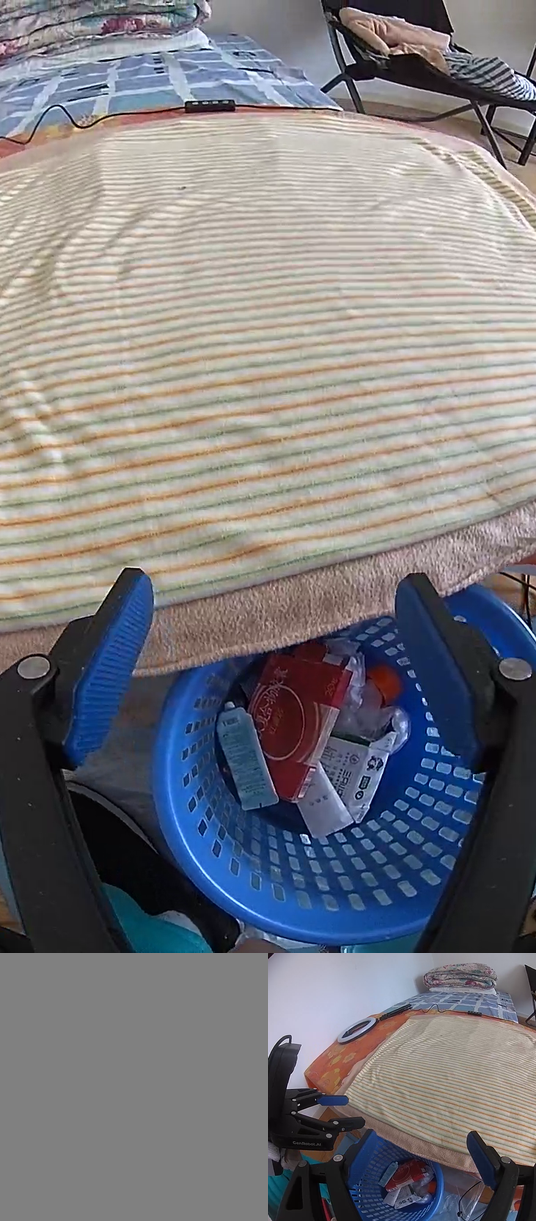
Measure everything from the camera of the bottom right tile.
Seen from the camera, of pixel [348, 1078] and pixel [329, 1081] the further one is pixel [329, 1081].
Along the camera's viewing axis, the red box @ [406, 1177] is 14.8 inches out.
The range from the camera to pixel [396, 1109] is 11.0 inches.
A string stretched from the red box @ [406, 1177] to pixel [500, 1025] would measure 24.9 inches.
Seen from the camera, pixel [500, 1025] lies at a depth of 14.6 inches.
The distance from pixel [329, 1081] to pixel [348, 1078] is 5.3 inches.
